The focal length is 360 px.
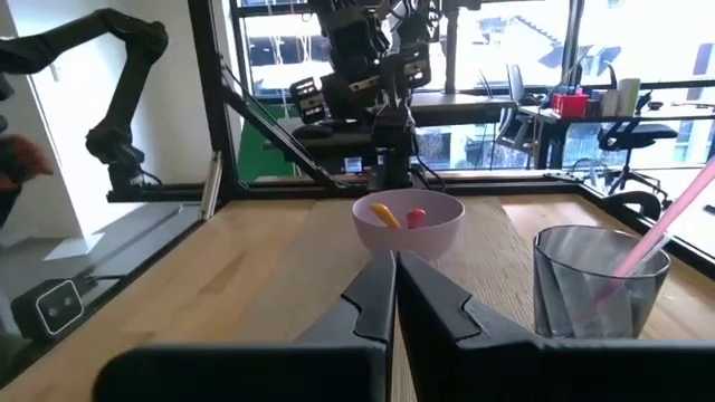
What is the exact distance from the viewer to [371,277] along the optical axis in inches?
3.34

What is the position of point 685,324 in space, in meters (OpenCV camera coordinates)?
(0.319, 0.121, 0.355)

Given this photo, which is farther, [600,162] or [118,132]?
[600,162]

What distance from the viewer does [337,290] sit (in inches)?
17.19

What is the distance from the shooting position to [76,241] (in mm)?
2527

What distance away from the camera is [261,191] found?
77.6cm

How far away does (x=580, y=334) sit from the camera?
260 millimetres

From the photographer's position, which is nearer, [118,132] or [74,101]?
[118,132]

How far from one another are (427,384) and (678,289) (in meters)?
0.489

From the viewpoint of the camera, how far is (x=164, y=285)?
0.463 m

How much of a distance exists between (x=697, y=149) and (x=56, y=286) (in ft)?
13.740

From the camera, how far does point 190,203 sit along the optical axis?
77.4 centimetres

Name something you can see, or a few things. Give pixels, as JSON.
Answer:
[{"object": "bowl", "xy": [408, 223]}]

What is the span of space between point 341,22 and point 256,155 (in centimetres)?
56.7

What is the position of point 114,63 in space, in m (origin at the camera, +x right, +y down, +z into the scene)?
(-1.982, -1.110, 2.864)

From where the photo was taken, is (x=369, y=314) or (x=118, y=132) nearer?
(x=369, y=314)

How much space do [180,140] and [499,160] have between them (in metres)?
2.709

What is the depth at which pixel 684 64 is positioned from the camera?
2.922 metres
